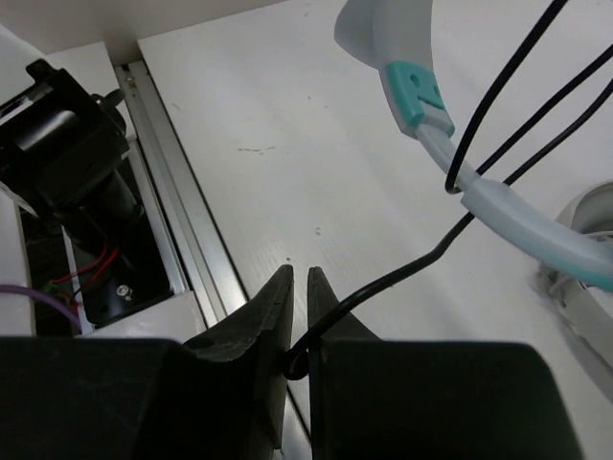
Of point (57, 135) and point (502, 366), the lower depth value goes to point (502, 366).
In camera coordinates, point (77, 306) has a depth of 0.314 m.
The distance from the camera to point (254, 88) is 0.464 m.
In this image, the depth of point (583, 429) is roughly 0.273 m.
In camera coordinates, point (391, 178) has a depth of 0.393 m.
